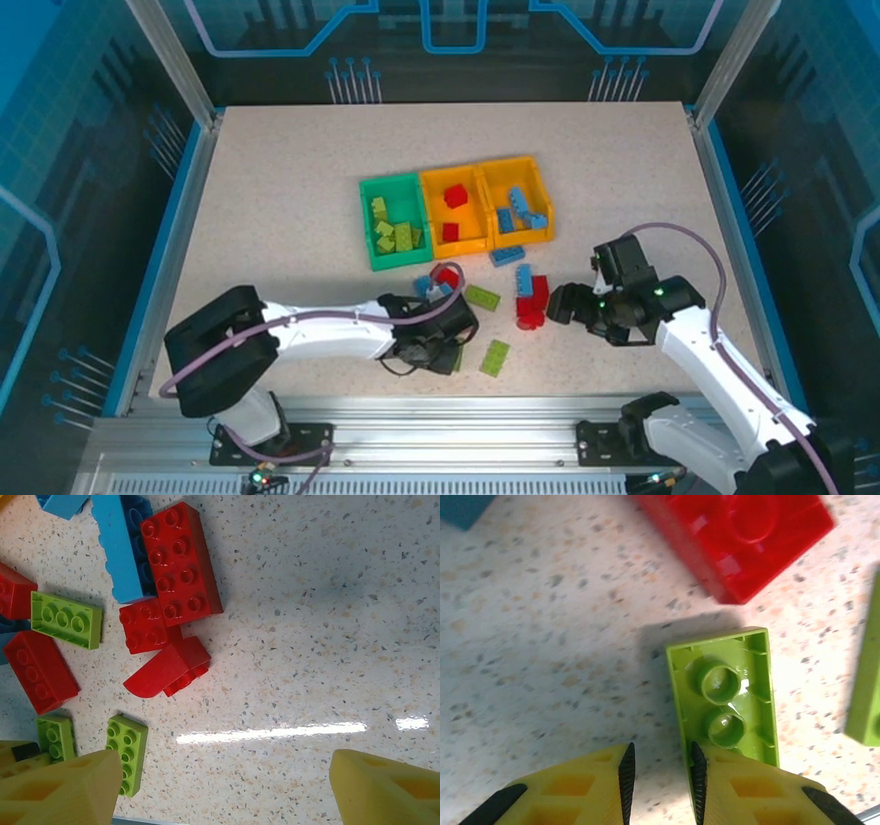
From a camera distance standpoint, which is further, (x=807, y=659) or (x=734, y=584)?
(x=807, y=659)

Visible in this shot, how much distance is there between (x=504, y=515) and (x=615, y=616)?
1.72 inches

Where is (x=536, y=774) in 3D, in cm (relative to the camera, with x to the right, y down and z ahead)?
(-3.2, 2.9, 6.7)

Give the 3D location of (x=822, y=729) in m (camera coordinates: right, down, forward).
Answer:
(0.065, 0.028, 0.107)

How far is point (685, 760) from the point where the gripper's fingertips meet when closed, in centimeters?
0.8

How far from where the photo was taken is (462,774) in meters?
0.093

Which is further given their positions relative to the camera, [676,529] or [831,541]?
[831,541]

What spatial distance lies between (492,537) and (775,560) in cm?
8.1

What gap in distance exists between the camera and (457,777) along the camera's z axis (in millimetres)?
93

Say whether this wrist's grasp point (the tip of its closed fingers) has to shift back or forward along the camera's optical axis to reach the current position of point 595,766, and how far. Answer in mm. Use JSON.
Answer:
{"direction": "back", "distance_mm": 20}

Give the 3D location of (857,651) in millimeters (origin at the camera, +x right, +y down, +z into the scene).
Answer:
(75, -3, 101)

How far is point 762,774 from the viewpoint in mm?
69

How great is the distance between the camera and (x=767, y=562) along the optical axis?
0.224 feet

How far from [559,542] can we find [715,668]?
2.44 inches

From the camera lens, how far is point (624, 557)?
0.085 meters

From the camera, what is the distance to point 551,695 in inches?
3.58

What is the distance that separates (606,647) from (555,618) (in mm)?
19

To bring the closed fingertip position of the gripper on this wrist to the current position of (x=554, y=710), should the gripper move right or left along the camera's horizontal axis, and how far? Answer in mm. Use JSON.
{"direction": "left", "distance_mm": 38}

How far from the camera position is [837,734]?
0.353ft

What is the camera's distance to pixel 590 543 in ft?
0.272

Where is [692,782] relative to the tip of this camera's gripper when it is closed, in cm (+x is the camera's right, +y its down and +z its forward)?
(1.0, 1.0, 0.2)

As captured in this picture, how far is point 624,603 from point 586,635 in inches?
0.63

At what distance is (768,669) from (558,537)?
7.7cm

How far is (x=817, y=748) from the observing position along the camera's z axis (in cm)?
10.8

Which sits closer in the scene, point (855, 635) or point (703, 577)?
point (703, 577)
